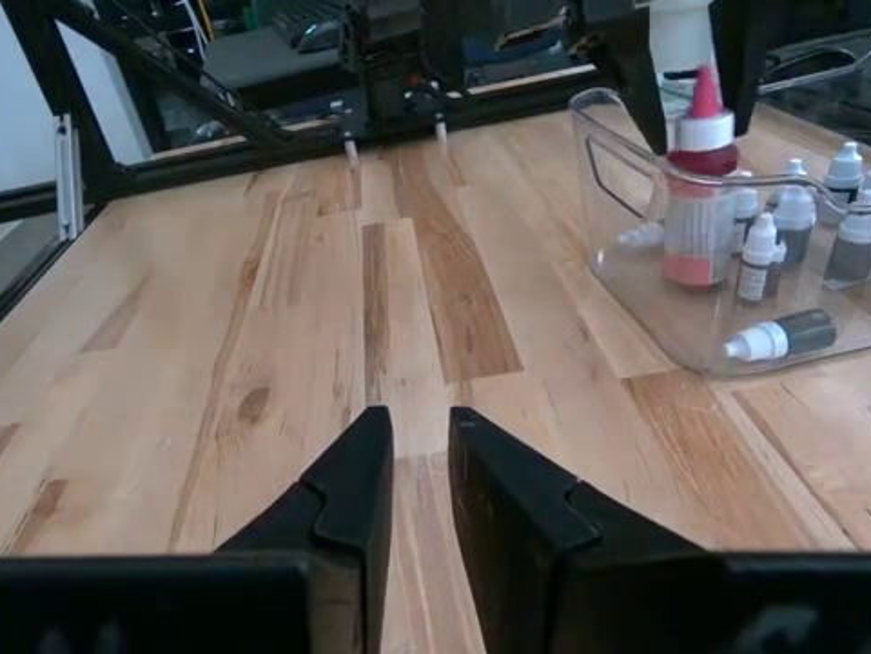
What forward advance puts the fingertips level with the red bottle @ column 699, row 208?

0.177 metres

How far ahead of your fingertips is the small bottle @ column 761, row 246, counting only the way the gripper faces?

0.178 metres

In tool terms, how much left/right and up/down until the tool tip points at the red bottle @ column 699, row 208?

right by 0.145 metres / up by 0.013 metres

Left/right offset of the small bottle @ column 761, row 246 with respect to the end effector?

right by 0.179 metres

